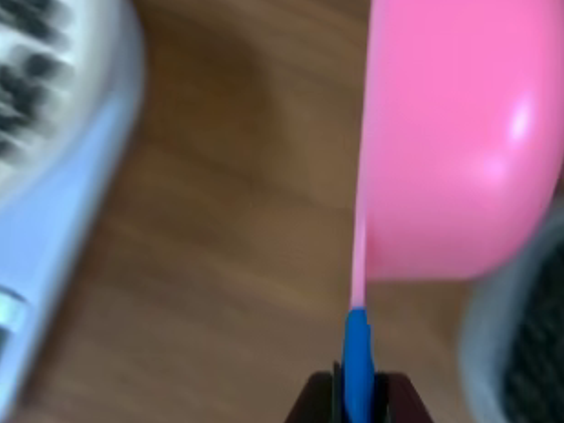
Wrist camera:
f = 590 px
The spot at (373, 303) sits 11.8 in from the camera.
The distance from the camera to the spot at (243, 79) comes out to 11.8 in.
The distance from the camera to the spot at (163, 358) comes out to 11.5 in.
The estimated depth of the spot at (22, 110) from the camera is 9.8 in.
